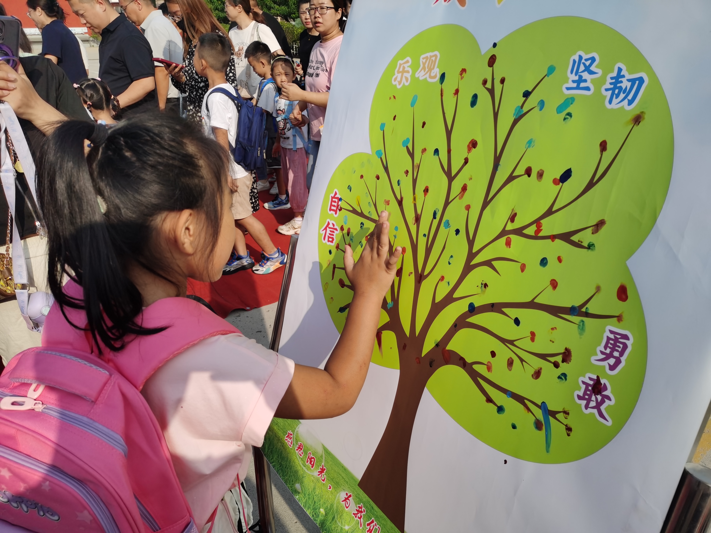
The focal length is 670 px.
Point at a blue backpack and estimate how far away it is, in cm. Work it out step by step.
Position in the image: (248, 132)
Opposite edges: (239, 93), (256, 168)
Size in pixels = sqrt((256 - 239)^2 + (168 - 93)^2) = 77 px
Physical size: about 38.6 cm
Distance = focal length * physical size / size in pixels = 670 * 38.6 / 77 = 335.9 cm
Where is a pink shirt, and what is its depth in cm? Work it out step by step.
Position in the image: (321, 79)
Opposite edges: (311, 138), (329, 40)
Size in pixels = sqrt((329 - 311)^2 + (138 - 40)^2) = 100 px
Physical size: about 48.7 cm
Distance = focal length * physical size / size in pixels = 670 * 48.7 / 100 = 326.3 cm
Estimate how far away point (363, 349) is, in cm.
156.1
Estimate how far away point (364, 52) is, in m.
1.74
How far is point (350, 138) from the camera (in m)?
1.75
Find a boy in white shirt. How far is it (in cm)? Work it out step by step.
Position in the image: (227, 135)
Opposite edges: (204, 35), (257, 271)
Size in pixels = sqrt((257 - 204)^2 + (271 - 35)^2) = 242 px
Physical size: about 116.9 cm
Distance = focal length * physical size / size in pixels = 670 * 116.9 / 242 = 323.6 cm
